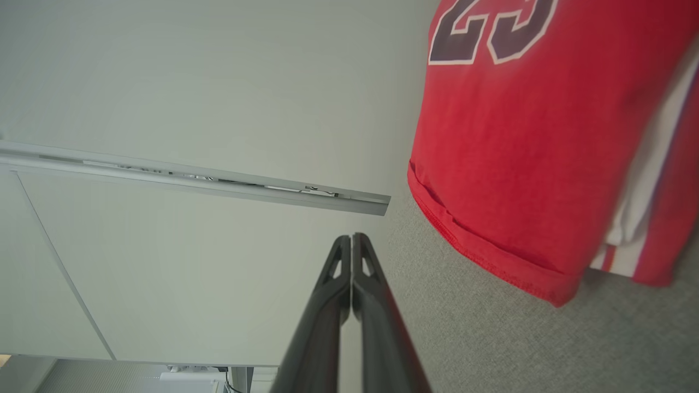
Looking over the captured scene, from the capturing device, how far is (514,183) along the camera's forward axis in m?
0.143

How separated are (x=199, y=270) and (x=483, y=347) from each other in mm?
945

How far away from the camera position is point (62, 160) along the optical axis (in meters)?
0.662

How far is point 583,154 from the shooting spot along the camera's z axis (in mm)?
112

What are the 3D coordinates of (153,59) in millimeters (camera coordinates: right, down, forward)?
(-410, -331, 556)

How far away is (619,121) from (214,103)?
70.3 cm

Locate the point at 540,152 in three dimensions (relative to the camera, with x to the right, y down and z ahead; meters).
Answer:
(0.094, -0.031, 0.128)

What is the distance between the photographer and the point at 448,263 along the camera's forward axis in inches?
10.15

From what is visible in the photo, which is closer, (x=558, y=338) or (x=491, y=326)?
(x=558, y=338)

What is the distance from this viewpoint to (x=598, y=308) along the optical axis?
133 mm

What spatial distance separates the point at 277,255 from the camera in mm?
904

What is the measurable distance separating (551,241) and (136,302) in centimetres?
128.3

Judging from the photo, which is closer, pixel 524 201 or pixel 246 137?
pixel 524 201

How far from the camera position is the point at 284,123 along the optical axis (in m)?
0.662

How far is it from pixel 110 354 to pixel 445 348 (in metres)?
1.578

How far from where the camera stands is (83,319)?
1043mm

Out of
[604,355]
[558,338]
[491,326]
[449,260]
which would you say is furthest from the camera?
[449,260]

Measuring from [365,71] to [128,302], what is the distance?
1.145 m

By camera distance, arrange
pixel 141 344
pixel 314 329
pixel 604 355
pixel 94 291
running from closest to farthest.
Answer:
pixel 314 329
pixel 604 355
pixel 94 291
pixel 141 344

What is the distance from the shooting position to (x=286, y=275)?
0.963 meters

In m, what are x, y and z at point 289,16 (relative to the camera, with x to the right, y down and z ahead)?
(-0.118, -0.402, 0.535)

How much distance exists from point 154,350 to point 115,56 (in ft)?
3.944
